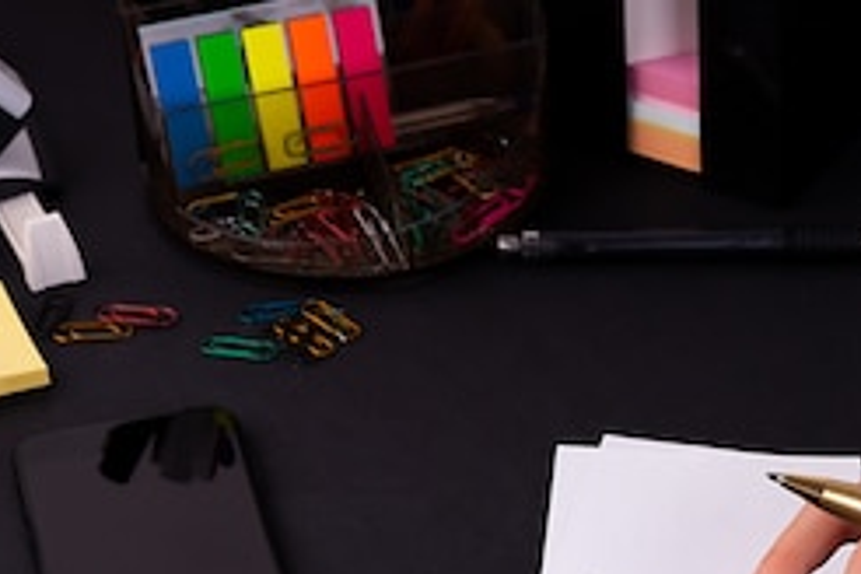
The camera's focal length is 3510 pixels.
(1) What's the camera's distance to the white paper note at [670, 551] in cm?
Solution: 96.8 centimeters
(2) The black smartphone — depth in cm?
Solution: 94.6 centimeters
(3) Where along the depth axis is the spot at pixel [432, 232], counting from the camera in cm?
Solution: 107.4 centimeters
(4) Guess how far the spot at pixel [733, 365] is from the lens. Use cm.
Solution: 103.9 centimeters
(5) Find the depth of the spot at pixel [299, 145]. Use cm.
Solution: 108.0 centimeters
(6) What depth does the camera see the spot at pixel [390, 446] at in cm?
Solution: 100.3 centimeters
